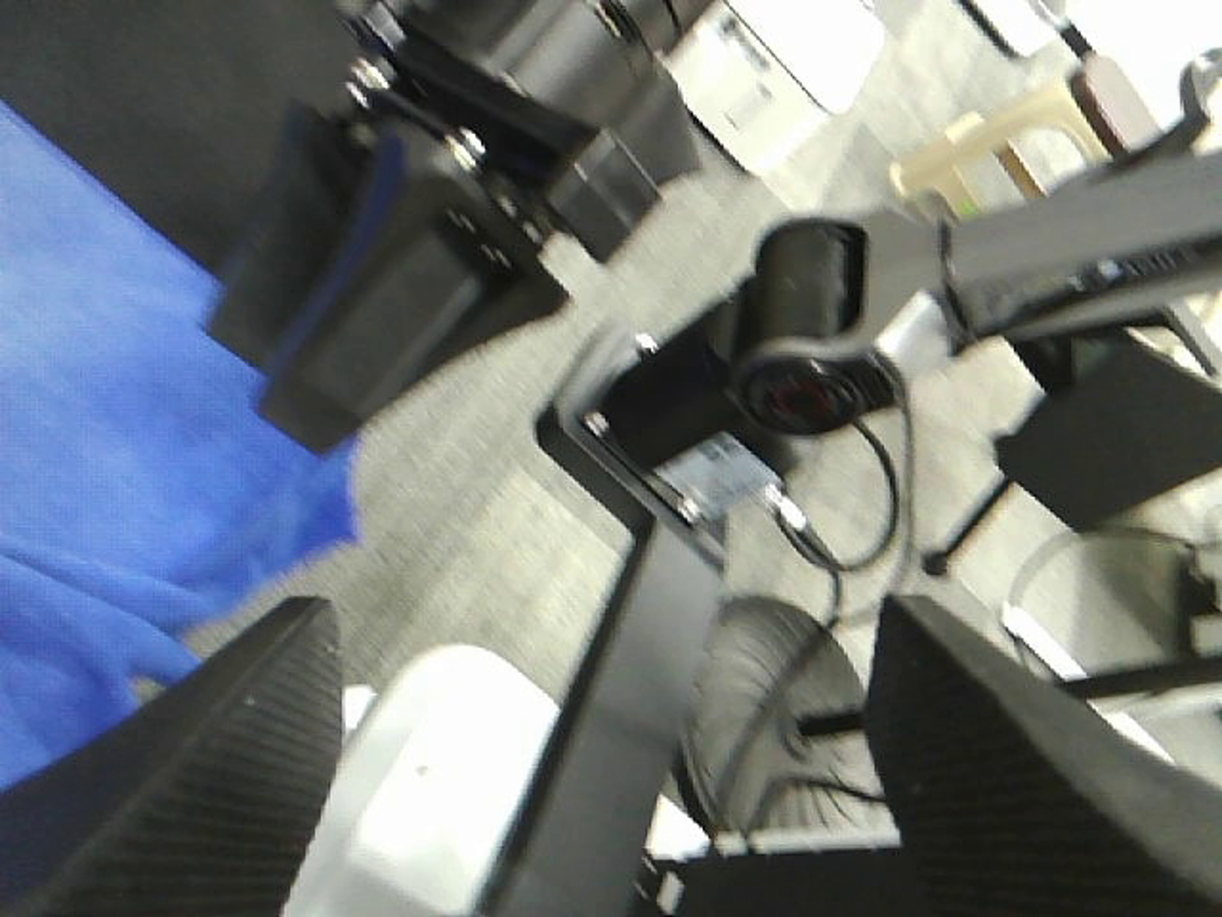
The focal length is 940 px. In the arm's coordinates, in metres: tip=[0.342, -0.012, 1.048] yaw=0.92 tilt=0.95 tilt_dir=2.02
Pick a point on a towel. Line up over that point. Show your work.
Towel: at (96, 440)
Spot straight below the gripper: (131, 805)
Error right in the image ≈ -0.043 m
Error up in the image ≈ 0.143 m
Image right, in the arm's axes = (cos(yaw), sin(yaw)) = (cos(0.92), sin(0.92)) = (0.606, 0.796)
Image up, in the arm's axes = (-sin(yaw), cos(yaw)) = (-0.796, 0.606)
Move = error right · image right + error up · image up = -0.043 · (0.606, 0.796) + 0.143 · (-0.796, 0.606) = (-0.140, 0.052) m
New position = tip + move = (0.342, -0.012) + (-0.140, 0.052) = (0.202, 0.040) m
Length of the move = √((-0.140)² + 0.052²) = 0.149 m
Lined up already (within 0.02 m)? 0.149 ≥ 0.02, so no
